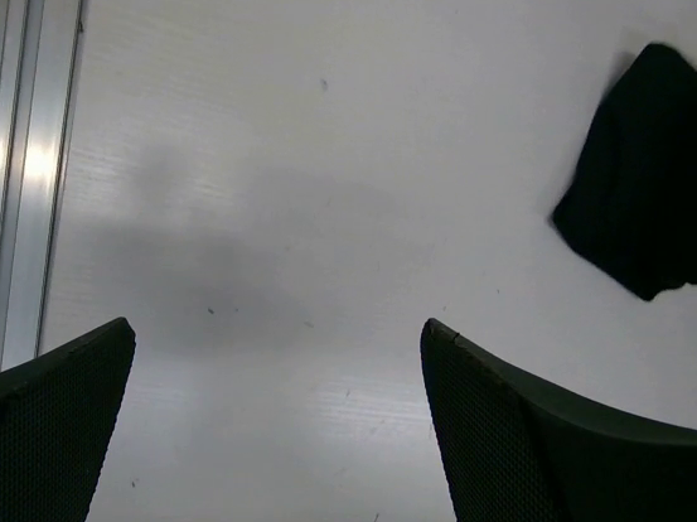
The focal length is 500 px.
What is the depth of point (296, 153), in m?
0.345
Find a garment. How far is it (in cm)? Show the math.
Location: (625, 214)
Opposite edges: (624, 73), (624, 285)
Size in pixels = 285 - 73 = 212 px
Actual size ≈ 17.9 cm
Depth = focal length · actual size / size in pixels = 500 · 17.9 / 212 = 42.2 cm
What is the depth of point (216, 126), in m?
0.327
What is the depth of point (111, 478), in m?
0.346
